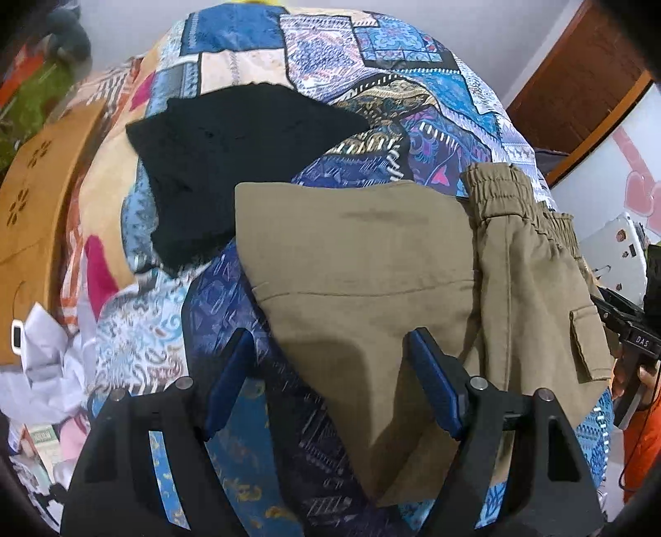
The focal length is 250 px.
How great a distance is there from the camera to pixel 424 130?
0.690ft

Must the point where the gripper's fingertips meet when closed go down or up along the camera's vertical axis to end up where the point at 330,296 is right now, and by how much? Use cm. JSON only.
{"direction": "up", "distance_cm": 2.1}

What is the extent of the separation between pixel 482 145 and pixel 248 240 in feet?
1.138

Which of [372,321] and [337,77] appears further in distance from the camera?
[337,77]

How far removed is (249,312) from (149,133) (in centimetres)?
29.1

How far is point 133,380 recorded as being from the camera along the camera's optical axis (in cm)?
13.4

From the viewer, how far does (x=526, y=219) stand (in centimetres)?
12.5

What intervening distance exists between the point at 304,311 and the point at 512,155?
54.4 centimetres

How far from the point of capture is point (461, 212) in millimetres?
143

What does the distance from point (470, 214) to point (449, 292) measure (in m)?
0.060

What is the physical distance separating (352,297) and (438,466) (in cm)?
9.1

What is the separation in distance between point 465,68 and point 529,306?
0.617 m

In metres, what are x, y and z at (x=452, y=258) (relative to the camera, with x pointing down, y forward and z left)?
(-0.005, 0.127, -0.066)

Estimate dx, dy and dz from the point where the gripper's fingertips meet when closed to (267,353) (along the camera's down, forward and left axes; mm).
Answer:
(13, 0, 35)

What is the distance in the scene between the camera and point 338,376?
0.350 ft

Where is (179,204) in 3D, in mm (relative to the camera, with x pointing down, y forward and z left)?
(-61, 213, 150)

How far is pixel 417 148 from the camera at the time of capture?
207 mm

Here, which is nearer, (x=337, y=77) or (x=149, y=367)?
(x=149, y=367)

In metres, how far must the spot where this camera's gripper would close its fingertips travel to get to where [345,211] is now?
0.065

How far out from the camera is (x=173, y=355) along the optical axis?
0.486ft

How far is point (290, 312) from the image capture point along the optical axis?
11.5cm

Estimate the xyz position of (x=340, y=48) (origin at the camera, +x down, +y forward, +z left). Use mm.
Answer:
(-462, 390, -18)

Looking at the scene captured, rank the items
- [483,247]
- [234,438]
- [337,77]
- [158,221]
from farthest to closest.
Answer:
[337,77] > [158,221] > [483,247] > [234,438]

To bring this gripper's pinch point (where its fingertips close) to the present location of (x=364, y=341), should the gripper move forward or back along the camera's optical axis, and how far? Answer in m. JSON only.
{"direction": "back", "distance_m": 0.020}

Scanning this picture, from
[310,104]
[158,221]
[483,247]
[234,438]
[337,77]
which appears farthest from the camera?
[337,77]

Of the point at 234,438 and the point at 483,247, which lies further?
the point at 483,247

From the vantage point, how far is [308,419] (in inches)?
4.22
